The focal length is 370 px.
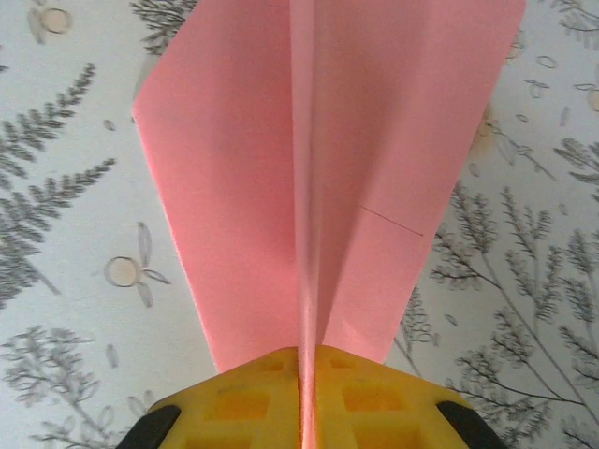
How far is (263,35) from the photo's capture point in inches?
4.45

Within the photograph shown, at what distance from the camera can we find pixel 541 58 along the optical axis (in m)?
0.138

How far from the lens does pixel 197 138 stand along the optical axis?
10.5cm

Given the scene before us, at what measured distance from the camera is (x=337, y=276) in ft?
0.355

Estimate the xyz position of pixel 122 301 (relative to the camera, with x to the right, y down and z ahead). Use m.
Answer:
(-0.047, 0.020, 0.096)

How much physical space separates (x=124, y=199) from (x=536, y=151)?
0.455 feet

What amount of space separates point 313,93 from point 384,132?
0.085ft

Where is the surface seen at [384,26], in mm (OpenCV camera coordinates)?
(28, -66, 122)

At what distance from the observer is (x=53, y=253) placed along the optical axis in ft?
0.308

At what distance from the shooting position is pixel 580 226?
0.428 feet

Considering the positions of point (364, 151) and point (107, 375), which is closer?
point (107, 375)

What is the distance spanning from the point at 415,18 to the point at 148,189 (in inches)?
4.13

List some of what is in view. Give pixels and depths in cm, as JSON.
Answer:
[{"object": "paper plane", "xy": [323, 159], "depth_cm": 11.2}]

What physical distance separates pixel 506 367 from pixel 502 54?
10.9 centimetres

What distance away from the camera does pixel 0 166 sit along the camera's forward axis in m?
0.094

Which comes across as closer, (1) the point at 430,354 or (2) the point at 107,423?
(2) the point at 107,423

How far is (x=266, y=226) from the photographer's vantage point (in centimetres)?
10.6
